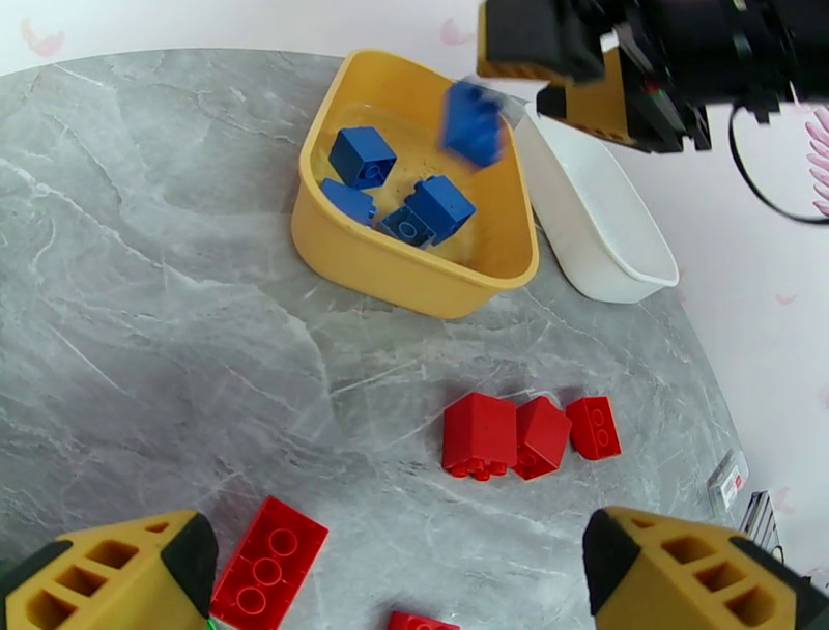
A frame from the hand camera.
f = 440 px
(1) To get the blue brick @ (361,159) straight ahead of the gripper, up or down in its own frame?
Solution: up
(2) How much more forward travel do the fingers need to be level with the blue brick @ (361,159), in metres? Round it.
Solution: 0.26 m
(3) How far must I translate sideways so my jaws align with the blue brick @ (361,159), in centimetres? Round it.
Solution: 3 cm left
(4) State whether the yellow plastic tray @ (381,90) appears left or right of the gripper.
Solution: left
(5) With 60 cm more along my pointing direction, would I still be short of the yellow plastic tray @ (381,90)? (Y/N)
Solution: N
